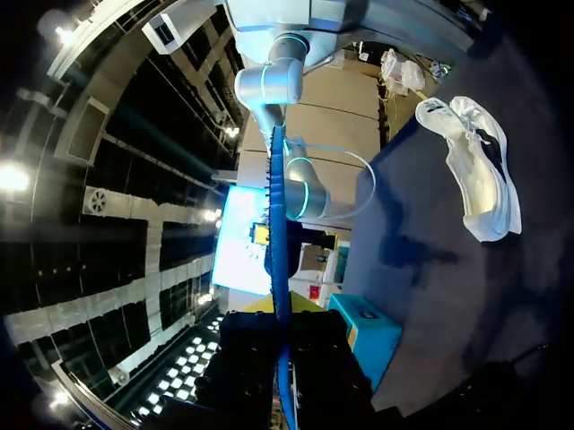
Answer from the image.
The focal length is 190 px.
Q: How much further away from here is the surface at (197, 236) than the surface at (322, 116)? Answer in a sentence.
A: Measured from the camera, the surface at (197, 236) sits behind the surface at (322, 116) by 11.7 ft.
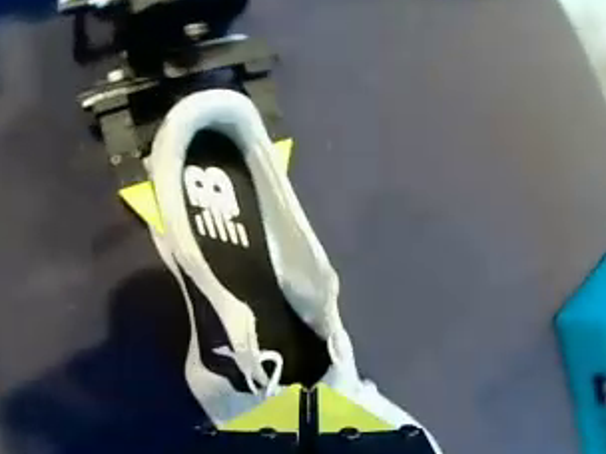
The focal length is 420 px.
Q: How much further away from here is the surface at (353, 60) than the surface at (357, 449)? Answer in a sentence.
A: Measured from the camera, the surface at (353, 60) sits behind the surface at (357, 449) by 0.9 ft.
